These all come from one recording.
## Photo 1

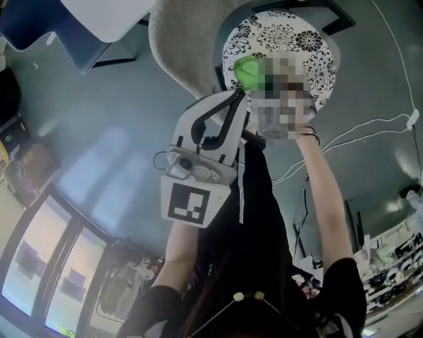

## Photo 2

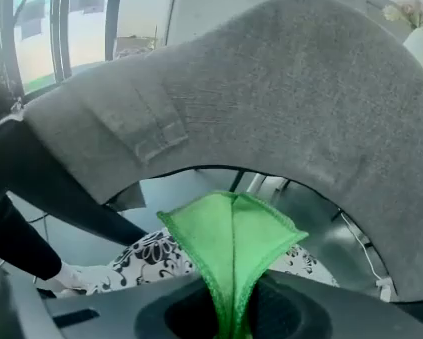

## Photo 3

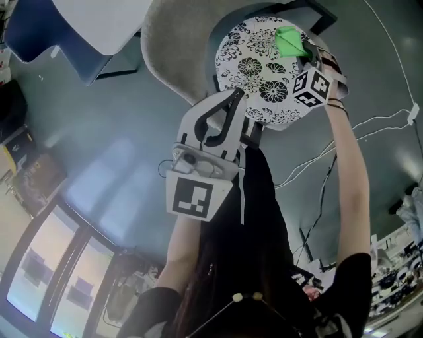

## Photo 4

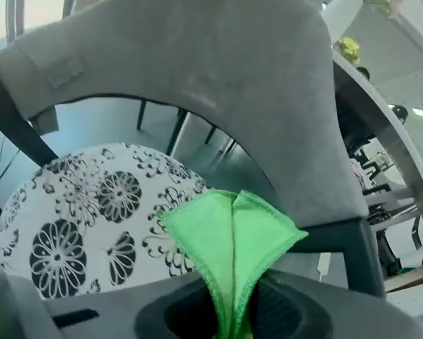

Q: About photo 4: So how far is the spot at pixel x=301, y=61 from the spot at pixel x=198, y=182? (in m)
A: 0.263
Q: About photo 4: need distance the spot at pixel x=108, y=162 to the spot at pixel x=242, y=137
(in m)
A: 0.231
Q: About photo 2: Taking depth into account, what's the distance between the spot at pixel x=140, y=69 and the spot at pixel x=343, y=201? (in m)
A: 0.336
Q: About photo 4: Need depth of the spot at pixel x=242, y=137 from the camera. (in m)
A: 0.256
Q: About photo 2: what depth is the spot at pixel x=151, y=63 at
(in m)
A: 0.155
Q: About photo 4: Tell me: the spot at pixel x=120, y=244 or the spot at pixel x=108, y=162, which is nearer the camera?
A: spot at pixel x=120, y=244
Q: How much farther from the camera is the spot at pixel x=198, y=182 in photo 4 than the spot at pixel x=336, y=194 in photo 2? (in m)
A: 0.106
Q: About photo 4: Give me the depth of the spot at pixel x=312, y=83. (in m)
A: 0.171
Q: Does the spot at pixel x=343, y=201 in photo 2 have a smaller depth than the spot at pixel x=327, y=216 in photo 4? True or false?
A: False.
